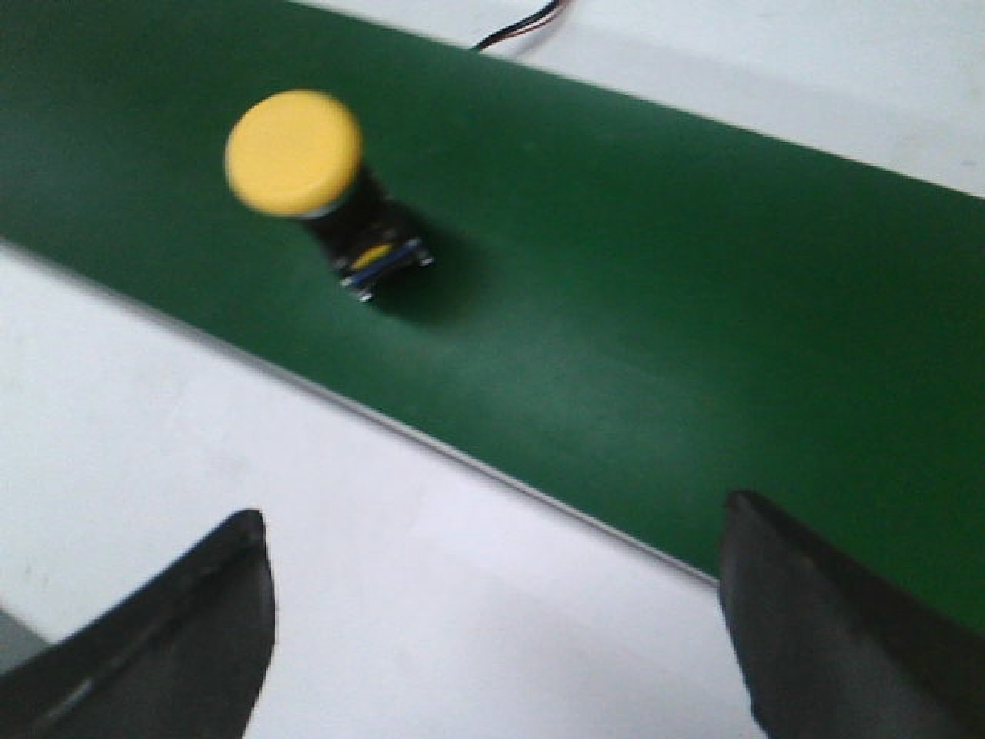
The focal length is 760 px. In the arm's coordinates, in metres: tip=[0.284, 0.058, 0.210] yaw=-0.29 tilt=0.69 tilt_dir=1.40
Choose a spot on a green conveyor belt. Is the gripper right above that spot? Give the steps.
Green conveyor belt: at (674, 308)
Going straight down, the gripper lands at: (553, 588)
Error right in the image ≈ 0.047 m
Error up in the image ≈ 0.087 m
Image right, in the arm's axes = (cos(yaw), sin(yaw)) = (cos(-0.29), sin(-0.29)) = (0.958, -0.286)
Image up, in the arm's axes = (-sin(yaw), cos(yaw)) = (0.286, 0.958)
Move = error right · image right + error up · image up = 0.047 · (0.958, -0.286) + 0.087 · (0.286, 0.958) = (0.070, 0.070) m
Target = tip + move = (0.284, 0.058) + (0.070, 0.070) = (0.354, 0.128) m
Length of the move = √(0.070² + 0.070²) = 0.099 m
Lined up (within 0.02 m)? 0.099 ≥ 0.02, so no
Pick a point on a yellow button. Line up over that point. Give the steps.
Yellow button: at (296, 145)
Going straight down, the gripper lands at: (553, 588)
Error right in the image ≈ -0.059 m
Error up in the image ≈ 0.110 m
Image right, in the arm's axes = (cos(yaw), sin(yaw)) = (cos(-0.29), sin(-0.29)) = (0.958, -0.286)
Image up, in the arm's axes = (-sin(yaw), cos(yaw)) = (0.286, 0.958)
Move = error right · image right + error up · image up = -0.059 · (0.958, -0.286) + 0.110 · (0.286, 0.958) = (-0.025, 0.122) m
Target = tip + move = (0.284, 0.058) + (-0.025, 0.122) = (0.259, 0.180) m
Length of the move = √((-0.025)² + 0.122²) = 0.125 m
Lined up before the move (within 0.02 m)? 0.125 ≥ 0.02, so no
